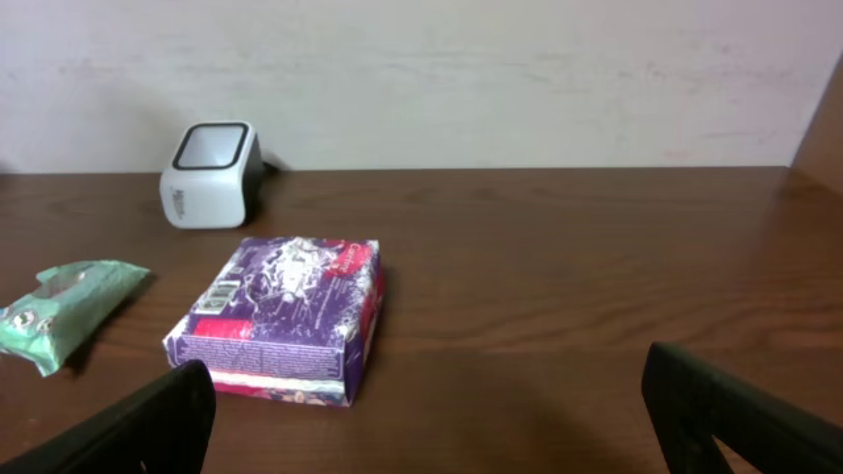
Question: Does the hand show up to the left of the box @ (x=277, y=328) in the frame?
Answer: nope

Question: Judging by the picture, is the gripper right of the teal plastic packet or left of it?
Answer: right

Question: Would the fingertips end up beyond the teal plastic packet if the gripper moved forward exactly 30 cm?
Answer: yep

